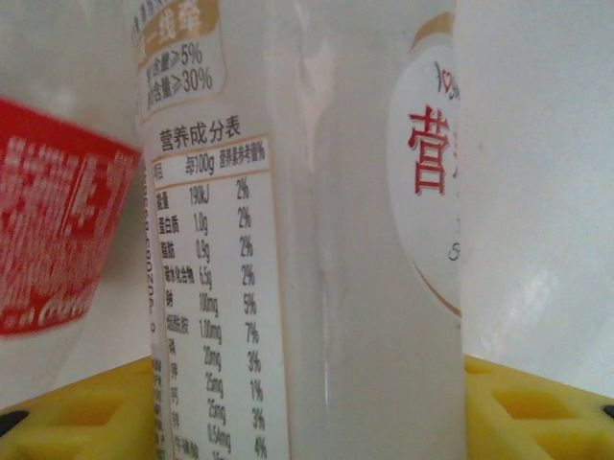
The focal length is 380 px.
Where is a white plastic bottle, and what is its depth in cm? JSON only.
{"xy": [297, 120], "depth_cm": 5.4}
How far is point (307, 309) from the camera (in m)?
0.06
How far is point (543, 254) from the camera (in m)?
0.12
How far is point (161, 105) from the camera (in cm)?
6.1
